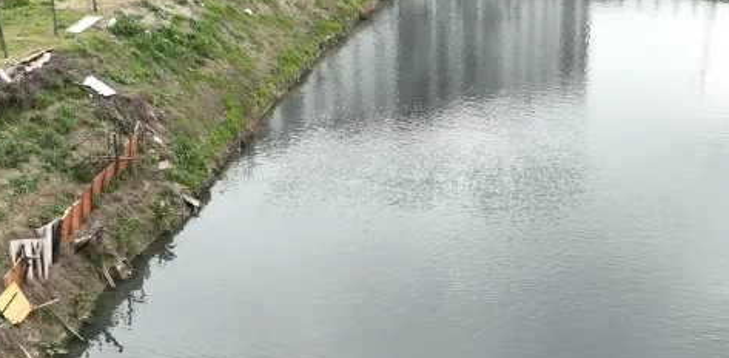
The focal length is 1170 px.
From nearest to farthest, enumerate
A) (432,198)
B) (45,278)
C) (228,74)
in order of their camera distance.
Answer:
(45,278)
(432,198)
(228,74)

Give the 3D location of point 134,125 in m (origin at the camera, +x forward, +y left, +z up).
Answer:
(25.26, 4.95, 1.15)

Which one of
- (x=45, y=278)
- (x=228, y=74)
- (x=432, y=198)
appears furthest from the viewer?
(x=228, y=74)

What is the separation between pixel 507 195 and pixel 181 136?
7.44m

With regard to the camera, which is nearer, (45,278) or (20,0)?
(45,278)

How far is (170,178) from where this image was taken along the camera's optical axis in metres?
25.0

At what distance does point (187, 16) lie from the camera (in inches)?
1234

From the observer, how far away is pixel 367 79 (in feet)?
111

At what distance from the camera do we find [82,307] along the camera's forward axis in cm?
2052

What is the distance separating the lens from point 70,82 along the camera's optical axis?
83.7 ft

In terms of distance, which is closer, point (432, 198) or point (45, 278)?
point (45, 278)

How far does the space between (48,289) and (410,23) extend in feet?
73.3

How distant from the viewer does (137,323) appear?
2069cm

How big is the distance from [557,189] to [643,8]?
20.1 meters

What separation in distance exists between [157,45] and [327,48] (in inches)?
332

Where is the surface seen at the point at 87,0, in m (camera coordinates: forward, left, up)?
(30.75, 7.31, 4.69)

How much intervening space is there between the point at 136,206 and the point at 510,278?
761cm

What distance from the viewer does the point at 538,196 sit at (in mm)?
25212

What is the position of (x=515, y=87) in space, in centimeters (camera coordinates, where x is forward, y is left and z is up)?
(3355, -435, 264)

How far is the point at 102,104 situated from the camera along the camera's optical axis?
996 inches

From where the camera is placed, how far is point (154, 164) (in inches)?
982

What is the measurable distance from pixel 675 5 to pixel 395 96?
16.5 metres
